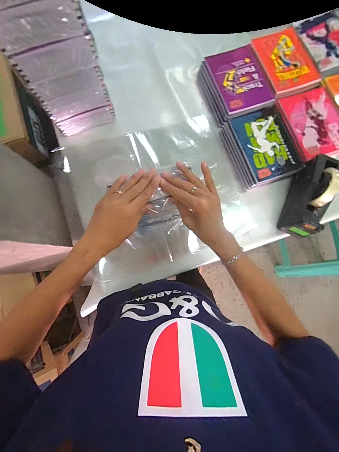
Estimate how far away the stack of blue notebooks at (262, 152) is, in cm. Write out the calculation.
Edges: (244, 114), (276, 180)
Real span ≈ 20.9 cm
Span in pixels = √((276 - 244)² + (180 - 114)²) = 73 px
Focal length ≈ 200 px
Distance = focal length × real span / span in pixels = 200 × 20.9 / 73 = 57.3 cm
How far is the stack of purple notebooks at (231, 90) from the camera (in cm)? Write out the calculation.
Edges: (220, 53), (247, 113)
Real span ≈ 20.0 cm
Span in pixels = √((247 - 220)² + (113 - 53)²) = 66 px
Distance = focal length × real span / span in pixels = 200 × 20.0 / 66 = 60.6 cm
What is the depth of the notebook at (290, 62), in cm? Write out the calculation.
Edges: (272, 33), (301, 90)
Real span ≈ 19.6 cm
Span in pixels = √((301 - 272)² + (90 - 33)²) = 64 px
Distance = focal length × real span / span in pixels = 200 × 19.6 / 64 = 61.3 cm
